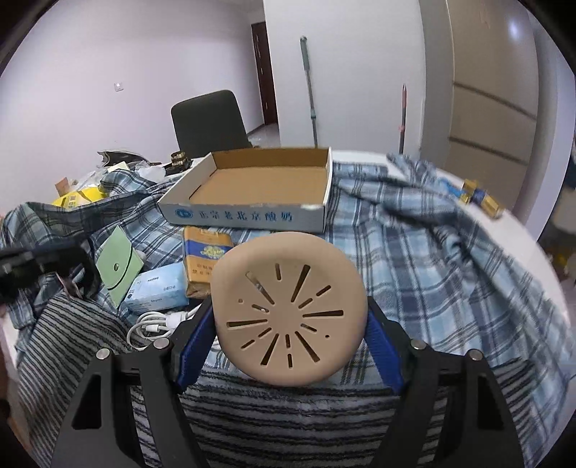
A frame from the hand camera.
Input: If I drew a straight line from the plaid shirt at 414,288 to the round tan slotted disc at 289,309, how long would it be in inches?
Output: 6.0 inches
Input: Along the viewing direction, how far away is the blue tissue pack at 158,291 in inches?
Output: 6.9 inches
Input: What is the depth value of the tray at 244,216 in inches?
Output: 10.4 inches
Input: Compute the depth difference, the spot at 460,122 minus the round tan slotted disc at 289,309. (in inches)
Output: 20.0 inches
